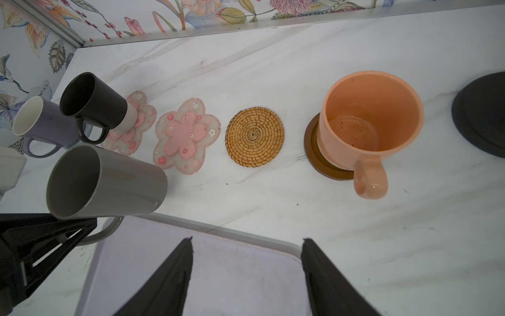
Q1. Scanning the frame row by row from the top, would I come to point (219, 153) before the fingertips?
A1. yes

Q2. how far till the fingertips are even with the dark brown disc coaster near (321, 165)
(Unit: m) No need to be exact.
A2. 0.17

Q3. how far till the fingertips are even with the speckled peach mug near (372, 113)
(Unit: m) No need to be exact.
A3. 0.17

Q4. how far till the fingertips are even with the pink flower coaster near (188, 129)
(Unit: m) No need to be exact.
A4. 0.28

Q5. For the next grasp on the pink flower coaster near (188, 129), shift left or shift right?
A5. left

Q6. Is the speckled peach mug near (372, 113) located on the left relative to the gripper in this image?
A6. no

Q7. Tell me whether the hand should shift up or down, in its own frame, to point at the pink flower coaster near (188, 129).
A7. down

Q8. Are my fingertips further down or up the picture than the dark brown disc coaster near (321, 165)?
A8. down

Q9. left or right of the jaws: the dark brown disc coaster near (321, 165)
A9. right

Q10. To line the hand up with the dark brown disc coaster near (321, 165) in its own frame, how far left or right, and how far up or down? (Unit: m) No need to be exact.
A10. right 0.11, then down 0.05

